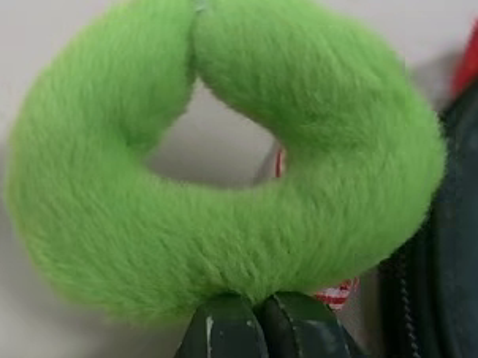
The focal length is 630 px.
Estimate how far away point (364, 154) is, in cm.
9.5
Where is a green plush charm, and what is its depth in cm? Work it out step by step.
Position in the image: (136, 244)
Endpoints: (7, 182), (421, 99)
Size in pixels = √((421 − 7)² + (182 − 99)²) = 422 px
True size ≈ 6.7 cm
Depth = focal length × true size ÷ size in pixels = 630 × 6.7 ÷ 422 = 10.0 cm
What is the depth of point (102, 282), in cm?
9.5
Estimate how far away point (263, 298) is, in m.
0.10
